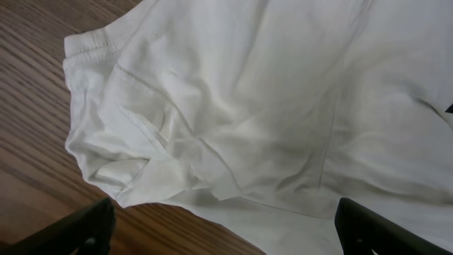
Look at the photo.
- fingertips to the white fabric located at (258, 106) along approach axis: 9.6 cm.
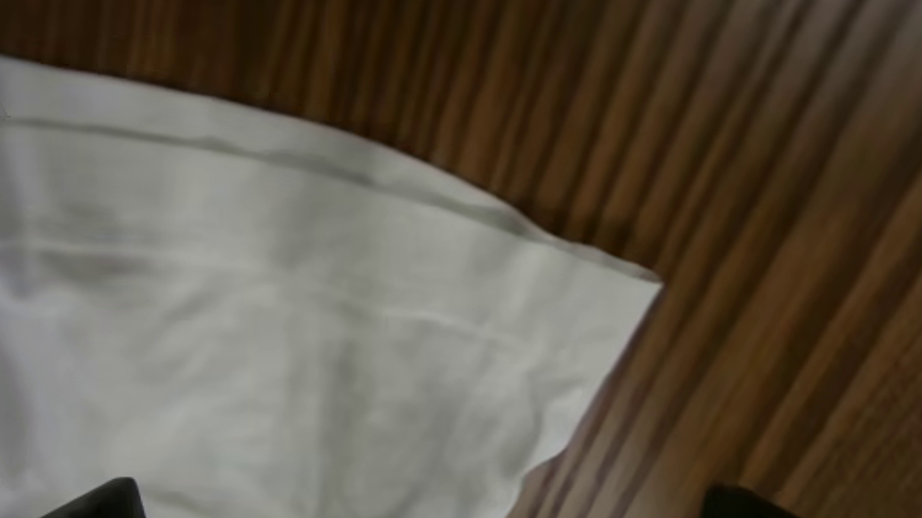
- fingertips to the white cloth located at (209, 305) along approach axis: 5.0 cm.
